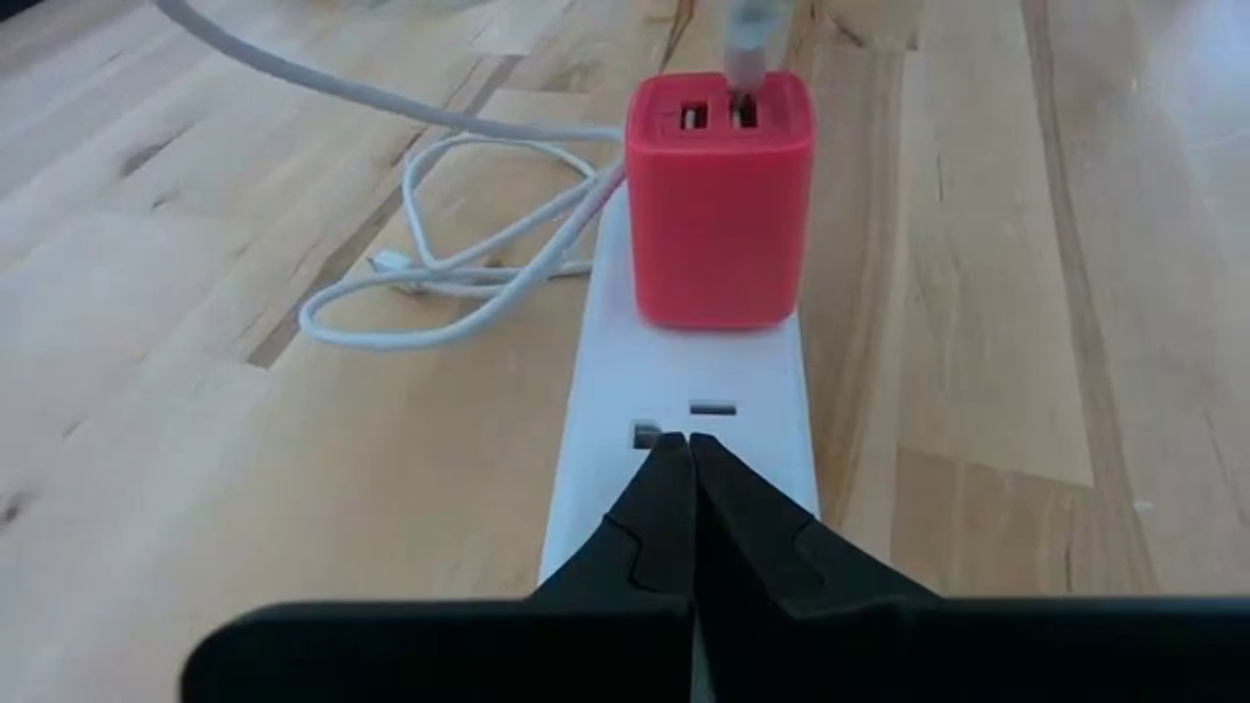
Query: Give the true size of the red charger along its longest axis.
A: 2.2 cm
B: 4.9 cm
C: 1.0 cm
Result: B
Query: Give me the range from the camera to the red charger.
A: 3.2 cm
B: 10.6 cm
C: 5.8 cm
Result: B
Query: In the real world, how wide is the red charger?
A: 5.5 cm
B: 3.2 cm
C: 9.8 cm
D: 1.8 cm
Result: B
